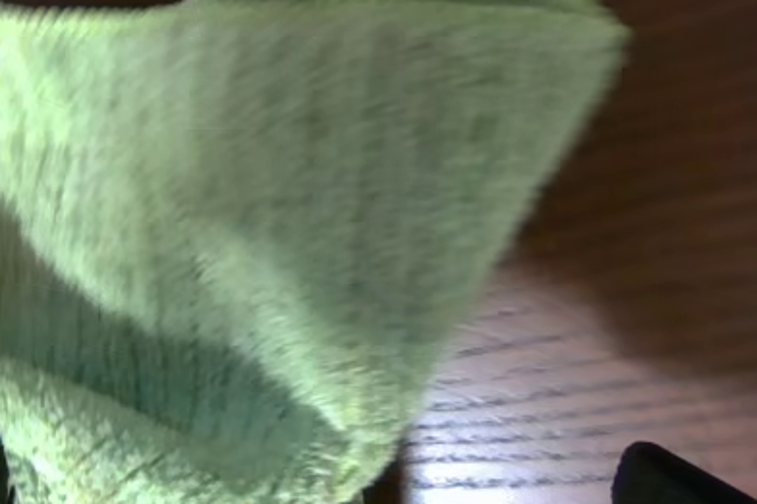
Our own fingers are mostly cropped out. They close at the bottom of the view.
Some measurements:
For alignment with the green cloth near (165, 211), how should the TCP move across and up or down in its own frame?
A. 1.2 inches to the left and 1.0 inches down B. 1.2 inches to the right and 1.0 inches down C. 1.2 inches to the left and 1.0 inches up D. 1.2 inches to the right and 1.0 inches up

C

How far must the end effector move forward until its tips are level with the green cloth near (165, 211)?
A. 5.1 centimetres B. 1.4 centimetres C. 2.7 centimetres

A

